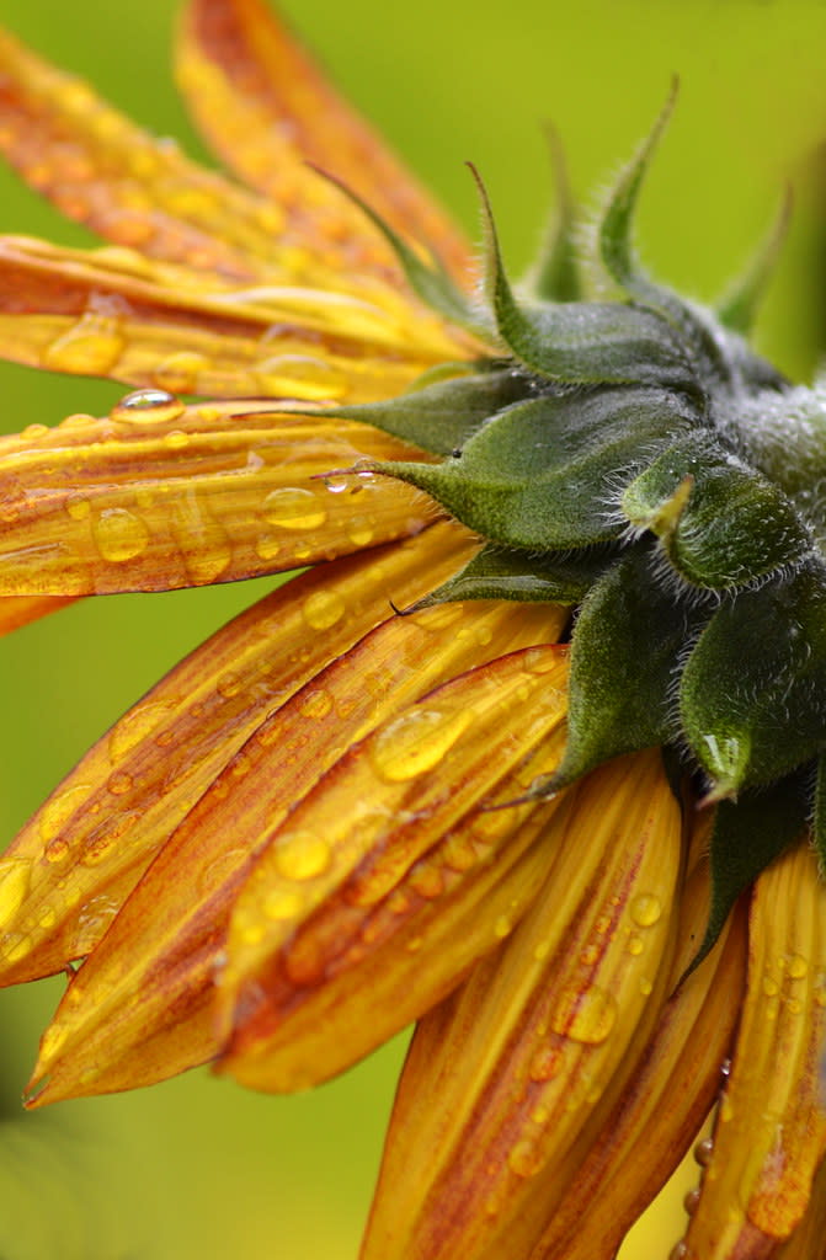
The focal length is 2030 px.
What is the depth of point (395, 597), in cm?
13.0
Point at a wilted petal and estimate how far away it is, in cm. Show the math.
Pixel: (219, 842)
Endpoints: (42, 1099), (480, 604)
Apparent span = sqrt((480 - 42)^2 + (1099 - 604)^2) = 661 px
Physical span ≈ 3.9 cm
Distance = focal length * physical span / apparent span = 2030 * 3.9 / 661 = 12.0 cm
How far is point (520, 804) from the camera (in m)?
0.117
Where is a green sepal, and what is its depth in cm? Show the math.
Pixel: (552, 465)
Endpoints: (443, 506), (694, 415)
Apparent span = sqrt((694 - 443)^2 + (506 - 415)^2) = 267 px
Physical span ≈ 1.7 cm
Distance = focal length * physical span / apparent span = 2030 * 1.7 / 267 = 12.9 cm
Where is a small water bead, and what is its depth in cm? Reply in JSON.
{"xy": [416, 742], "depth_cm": 11.9}
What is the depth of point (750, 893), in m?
0.128
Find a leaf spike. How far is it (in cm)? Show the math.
Pixel: (627, 208)
Endpoints: (614, 278), (675, 74)
Apparent span = sqrt((675 - 614)^2 + (278 - 74)^2) = 213 px
Physical span ≈ 1.6 cm
Distance = focal length * physical span / apparent span = 2030 * 1.6 / 213 = 15.2 cm
